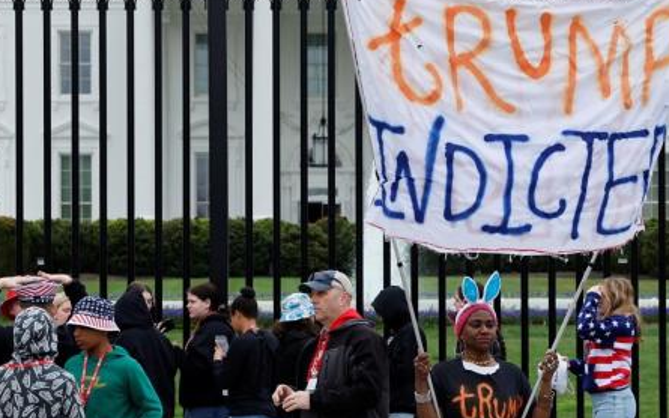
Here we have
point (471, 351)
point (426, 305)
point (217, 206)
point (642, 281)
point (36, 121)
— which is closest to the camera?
point (471, 351)

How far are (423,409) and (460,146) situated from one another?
2.01 m

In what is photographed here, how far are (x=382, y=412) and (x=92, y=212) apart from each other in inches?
1146

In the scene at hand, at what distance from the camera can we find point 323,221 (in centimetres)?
2739

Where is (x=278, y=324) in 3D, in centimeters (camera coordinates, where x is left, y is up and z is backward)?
(33, -68, -980)

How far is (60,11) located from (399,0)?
1287 inches

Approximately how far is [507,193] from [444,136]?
0.48 meters

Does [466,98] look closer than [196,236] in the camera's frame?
Yes

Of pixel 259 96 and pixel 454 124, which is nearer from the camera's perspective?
pixel 454 124

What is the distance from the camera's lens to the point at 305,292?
909 cm

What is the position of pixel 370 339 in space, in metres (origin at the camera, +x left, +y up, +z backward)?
(-0.16, -0.58, -7.39)

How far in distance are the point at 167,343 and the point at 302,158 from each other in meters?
1.48

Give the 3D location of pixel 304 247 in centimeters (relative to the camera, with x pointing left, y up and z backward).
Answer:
(19, -24, -1038)

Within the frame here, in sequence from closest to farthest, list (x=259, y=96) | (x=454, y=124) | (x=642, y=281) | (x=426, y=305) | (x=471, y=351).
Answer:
(x=471, y=351), (x=454, y=124), (x=426, y=305), (x=642, y=281), (x=259, y=96)

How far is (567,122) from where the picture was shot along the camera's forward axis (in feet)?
28.9

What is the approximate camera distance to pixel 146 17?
43.8 metres

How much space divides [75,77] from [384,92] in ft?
7.40

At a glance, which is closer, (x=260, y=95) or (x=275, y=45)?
(x=275, y=45)

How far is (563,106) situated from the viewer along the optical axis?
8869 millimetres

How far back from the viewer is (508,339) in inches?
837

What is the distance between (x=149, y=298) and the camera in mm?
10219

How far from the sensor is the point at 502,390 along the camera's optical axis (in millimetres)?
7062

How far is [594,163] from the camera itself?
8.60 meters
